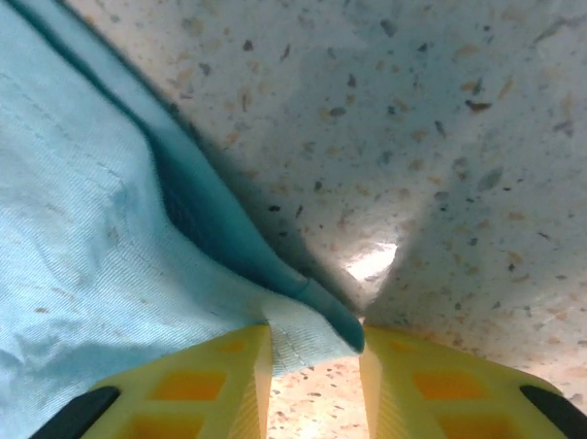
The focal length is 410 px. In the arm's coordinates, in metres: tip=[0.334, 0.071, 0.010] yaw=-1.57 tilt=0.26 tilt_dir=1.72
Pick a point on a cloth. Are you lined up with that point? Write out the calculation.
Cloth: pixel (96, 286)
Going straight down, the gripper lands at: (316, 345)
Offset right in the image ≈ -0.054 m
Offset up in the image ≈ 0.009 m
Image right, in the arm's axes = (cos(yaw), sin(yaw)) = (cos(-1.57), sin(-1.57)) = (0.001, -1.000)
Image up, in the arm's axes = (-sin(yaw), cos(yaw)) = (1.000, 0.001)
Move = offset right · image right + offset up · image up = -0.054 · (0.001, -1.000) + 0.009 · (1.000, 0.001) = (0.009, 0.054) m
Goal = tip + move = (0.334, 0.071) + (0.009, 0.054) = (0.343, 0.125) m
Distance to move = √(0.009² + 0.054²) = 0.055 m
Lined up (within 0.02 m)? 0.055 ≥ 0.02, so no
